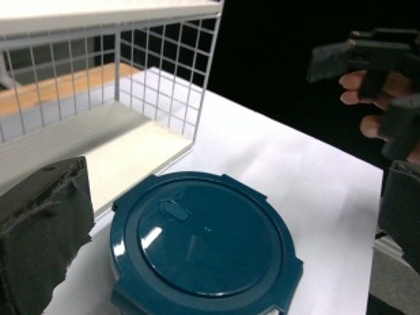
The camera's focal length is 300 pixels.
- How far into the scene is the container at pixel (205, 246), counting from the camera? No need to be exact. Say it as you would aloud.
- twenty-two centimetres
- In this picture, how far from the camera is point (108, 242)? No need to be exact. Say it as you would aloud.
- twenty-eight centimetres
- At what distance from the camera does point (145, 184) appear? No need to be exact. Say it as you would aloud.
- twenty-six centimetres
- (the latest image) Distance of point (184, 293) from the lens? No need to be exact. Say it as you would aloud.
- nineteen centimetres
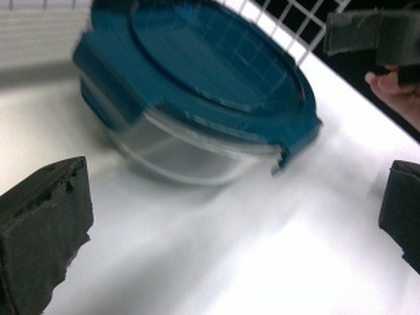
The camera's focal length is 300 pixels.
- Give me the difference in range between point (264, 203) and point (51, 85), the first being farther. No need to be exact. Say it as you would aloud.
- four centimetres
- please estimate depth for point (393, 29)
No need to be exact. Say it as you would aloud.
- fourteen centimetres
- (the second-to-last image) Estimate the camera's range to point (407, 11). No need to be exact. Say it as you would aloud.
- seventy-four centimetres
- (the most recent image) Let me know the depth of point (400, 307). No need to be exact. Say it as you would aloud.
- twenty-three centimetres
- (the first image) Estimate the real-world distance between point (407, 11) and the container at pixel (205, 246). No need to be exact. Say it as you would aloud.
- eighty-four centimetres
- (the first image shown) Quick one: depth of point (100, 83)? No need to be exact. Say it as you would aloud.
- fifty-four centimetres
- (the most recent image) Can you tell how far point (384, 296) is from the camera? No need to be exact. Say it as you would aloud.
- twenty-three centimetres
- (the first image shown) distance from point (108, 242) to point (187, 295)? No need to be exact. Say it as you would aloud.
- thirteen centimetres
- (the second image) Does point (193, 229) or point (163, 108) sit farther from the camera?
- point (193, 229)
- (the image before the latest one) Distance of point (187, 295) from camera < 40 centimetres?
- yes
